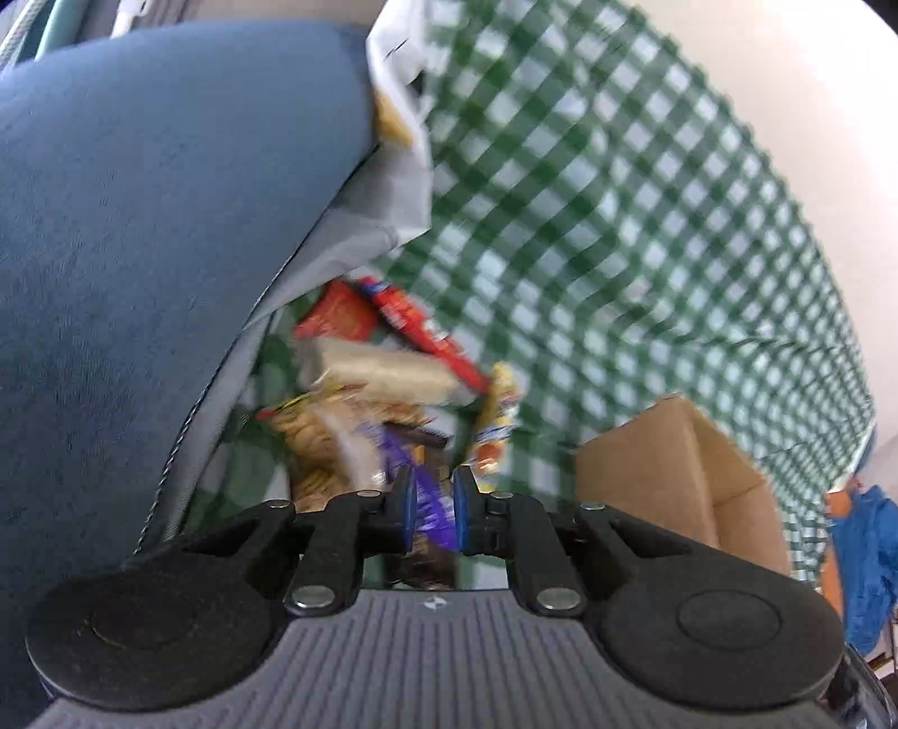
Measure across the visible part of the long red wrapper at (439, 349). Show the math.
Physical size ≈ 14.3 cm
Opposite edges: (366, 276), (483, 392)
Apparent size = √((483 - 366)² + (392 - 276)²) = 165 px
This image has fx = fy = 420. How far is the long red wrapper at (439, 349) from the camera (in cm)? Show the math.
Depth = focal length · physical size / apparent size = 420 · 14.3 / 165 = 36.4 cm
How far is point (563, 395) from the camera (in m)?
0.46
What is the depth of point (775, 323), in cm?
58.8
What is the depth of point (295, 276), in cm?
29.0
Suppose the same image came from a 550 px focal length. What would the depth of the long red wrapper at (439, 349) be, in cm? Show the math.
Depth = focal length · physical size / apparent size = 550 · 14.3 / 165 = 47.7 cm
